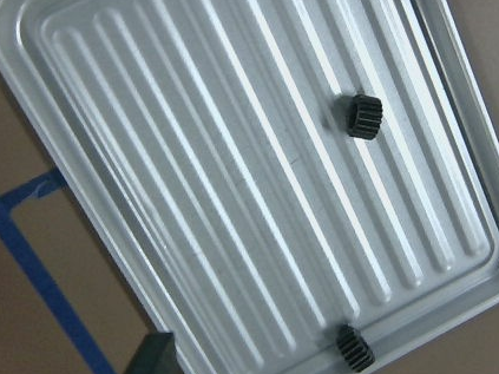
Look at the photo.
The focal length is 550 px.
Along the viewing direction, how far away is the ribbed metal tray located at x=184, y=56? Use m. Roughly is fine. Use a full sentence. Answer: The camera is separated from the ribbed metal tray by 0.27 meters.
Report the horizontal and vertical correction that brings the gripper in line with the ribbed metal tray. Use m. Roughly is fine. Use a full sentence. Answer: Getting the TCP in line with the ribbed metal tray takes 0.07 meters left and 0.09 meters up.
